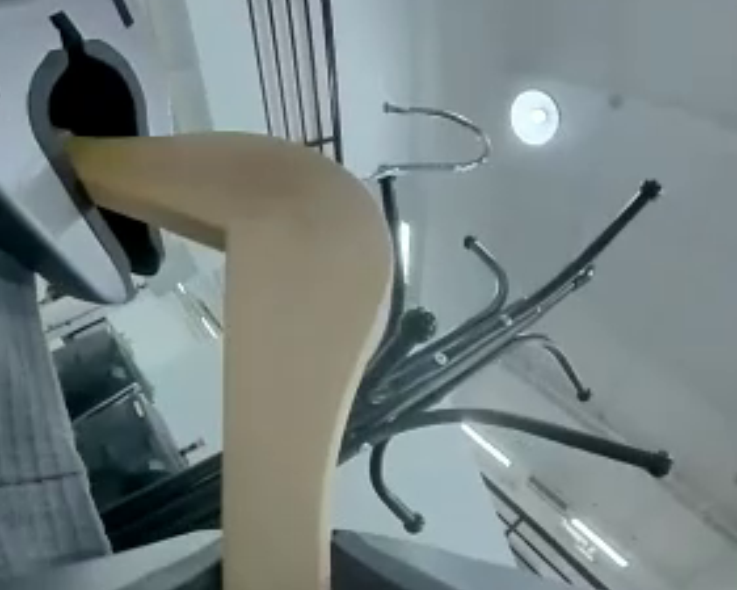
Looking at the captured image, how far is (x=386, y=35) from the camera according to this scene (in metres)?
3.650

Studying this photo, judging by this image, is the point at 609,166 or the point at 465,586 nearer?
the point at 465,586

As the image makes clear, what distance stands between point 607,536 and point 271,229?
21.861 ft

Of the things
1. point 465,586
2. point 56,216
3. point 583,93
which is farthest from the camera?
point 583,93

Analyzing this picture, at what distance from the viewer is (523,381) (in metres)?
5.310

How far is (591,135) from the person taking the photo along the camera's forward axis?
3.515m

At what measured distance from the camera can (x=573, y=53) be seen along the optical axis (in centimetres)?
327.4

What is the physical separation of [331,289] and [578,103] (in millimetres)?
4298

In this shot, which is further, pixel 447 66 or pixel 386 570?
pixel 447 66

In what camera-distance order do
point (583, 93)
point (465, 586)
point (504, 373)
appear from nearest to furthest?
point (465, 586), point (583, 93), point (504, 373)

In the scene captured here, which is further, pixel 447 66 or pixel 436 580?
pixel 447 66

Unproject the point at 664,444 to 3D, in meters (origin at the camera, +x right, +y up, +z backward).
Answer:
(3.761, -1.747, -4.248)

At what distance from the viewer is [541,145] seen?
149.90 inches

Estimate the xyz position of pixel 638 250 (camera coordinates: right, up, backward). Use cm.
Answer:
(270.5, 48.6, -368.4)

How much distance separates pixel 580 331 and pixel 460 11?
11.994ft

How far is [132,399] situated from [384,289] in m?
3.101

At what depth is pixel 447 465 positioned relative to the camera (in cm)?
257.4

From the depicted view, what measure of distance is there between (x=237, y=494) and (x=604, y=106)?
14.197 ft

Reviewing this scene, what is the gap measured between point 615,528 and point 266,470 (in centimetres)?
651.1

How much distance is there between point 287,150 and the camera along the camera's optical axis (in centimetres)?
11.9

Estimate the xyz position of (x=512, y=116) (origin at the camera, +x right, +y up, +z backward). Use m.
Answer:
(1.407, 1.723, -3.678)

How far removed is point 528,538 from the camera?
344.5cm

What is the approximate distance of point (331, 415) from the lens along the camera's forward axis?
9.2 cm
